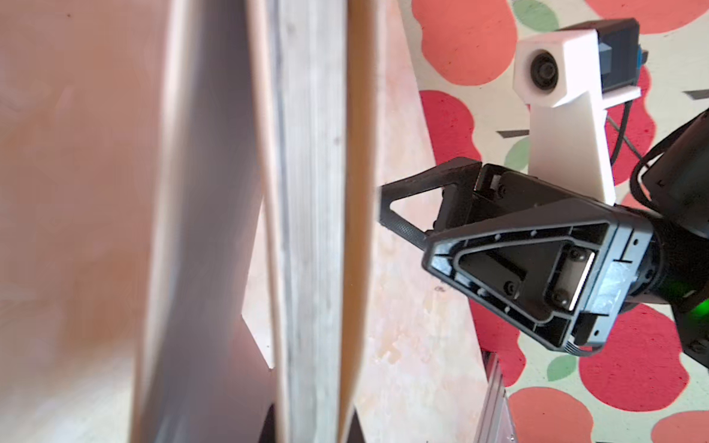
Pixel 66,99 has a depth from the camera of 17 centimeters.
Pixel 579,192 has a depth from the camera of 23 centimeters.
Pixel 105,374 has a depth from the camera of 18 centimeters.
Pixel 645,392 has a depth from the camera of 68 centimeters.
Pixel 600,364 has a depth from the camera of 70 centimeters.
